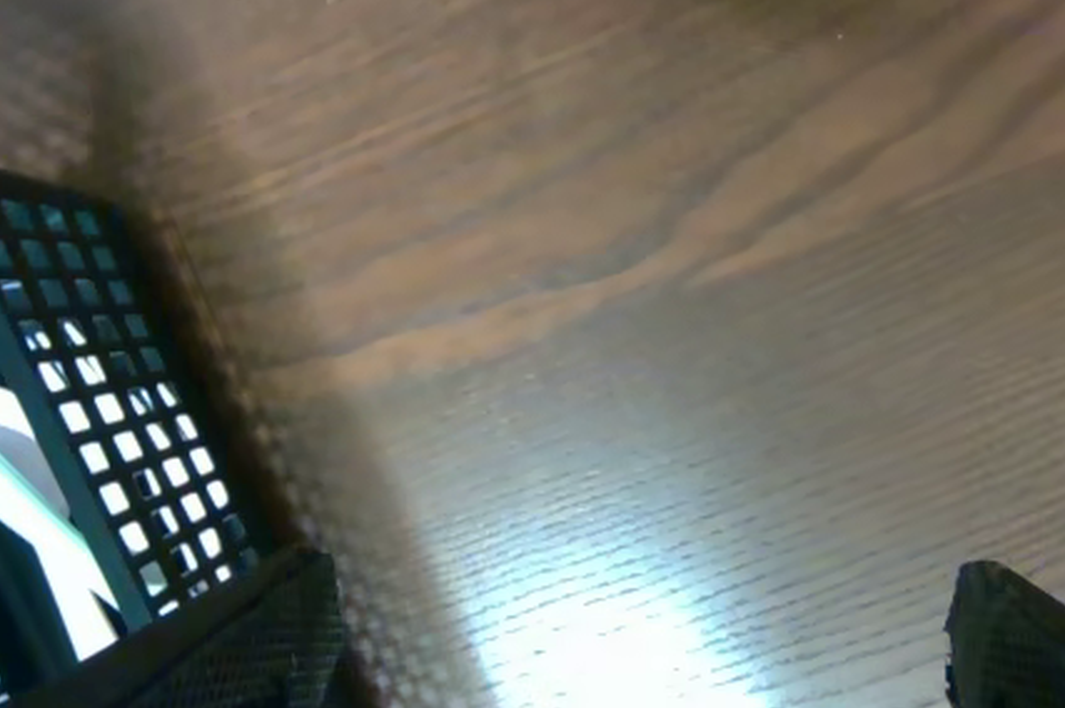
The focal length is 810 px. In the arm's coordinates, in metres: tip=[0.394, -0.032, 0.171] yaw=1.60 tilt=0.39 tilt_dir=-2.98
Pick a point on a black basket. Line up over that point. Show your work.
Black basket: at (1, 297)
Spot straight below the gripper: (671, 401)
Offset right in the image ≈ -0.167 m
Offset up in the image ≈ 0.036 m
Image right, in the arm's axes = (cos(yaw), sin(yaw)) = (cos(1.60), sin(1.60)) = (-0.029, 1.000)
Image up, in the arm's axes = (-sin(yaw), cos(yaw)) = (-1.000, -0.029)
Move = offset right * image right + offset up * image up = -0.167 * (-0.029, 1.000) + 0.036 * (-1.000, -0.029) = (-0.031, -0.168) m
Target = tip + move = (0.394, -0.032) + (-0.031, -0.168) = (0.363, -0.200) m
Distance to move = sqrt((-0.031)^2 + (-0.168)^2) = 0.171 m
Lined up before the move (within 0.02 m)? 0.171 >= 0.02, so no
